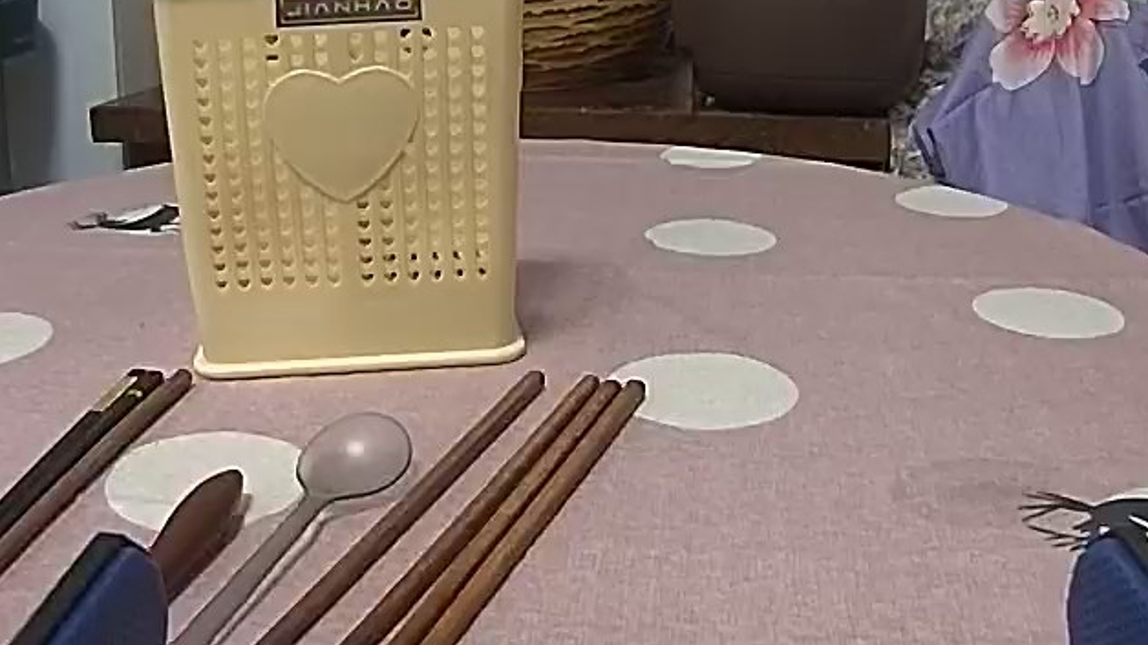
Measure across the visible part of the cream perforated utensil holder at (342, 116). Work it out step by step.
Actual span ≈ 13.0 cm
Opposite edges: (174, 178), (515, 157)
Span in pixels = √((515 - 174)² + (178 - 157)²) = 342 px
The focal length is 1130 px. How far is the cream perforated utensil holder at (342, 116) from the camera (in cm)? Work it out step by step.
Distance = focal length · actual span / span in pixels = 1130 · 13.0 / 342 = 43.0 cm
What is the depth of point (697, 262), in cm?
56.7
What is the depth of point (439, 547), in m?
0.302
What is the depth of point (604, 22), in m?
1.072
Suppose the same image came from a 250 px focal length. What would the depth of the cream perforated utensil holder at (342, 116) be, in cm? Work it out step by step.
Distance = focal length · actual span / span in pixels = 250 · 13.0 / 342 = 9.5 cm
